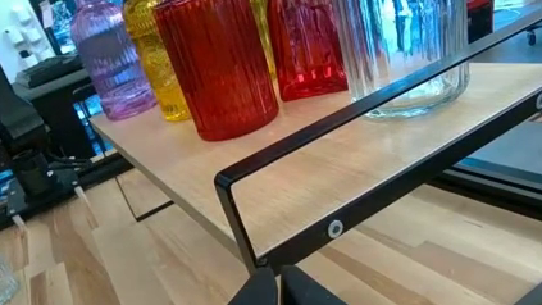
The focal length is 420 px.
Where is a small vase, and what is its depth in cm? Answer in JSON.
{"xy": [101, 39], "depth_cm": 40.8}
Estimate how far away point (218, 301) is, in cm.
36.8
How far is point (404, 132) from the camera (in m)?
0.202
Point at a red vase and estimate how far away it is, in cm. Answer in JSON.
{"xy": [204, 14], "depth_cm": 24.5}
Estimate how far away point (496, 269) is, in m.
0.306
